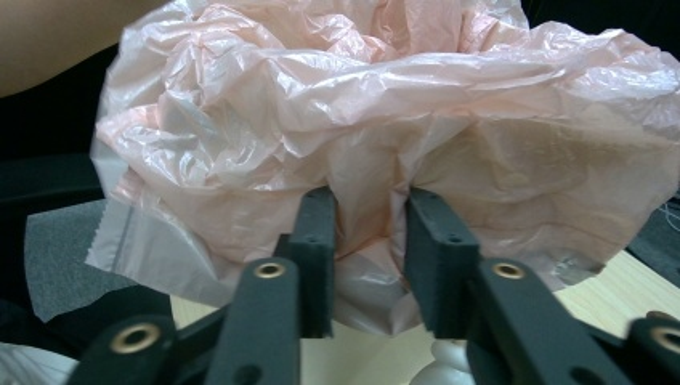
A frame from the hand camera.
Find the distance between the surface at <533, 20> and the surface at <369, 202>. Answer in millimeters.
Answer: 1792 millimeters
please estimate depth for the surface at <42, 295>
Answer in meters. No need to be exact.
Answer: 1.03 meters
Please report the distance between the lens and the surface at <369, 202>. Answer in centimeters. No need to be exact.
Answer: 10 centimeters
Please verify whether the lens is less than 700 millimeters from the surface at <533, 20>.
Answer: no
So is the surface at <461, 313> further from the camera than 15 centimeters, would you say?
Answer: no
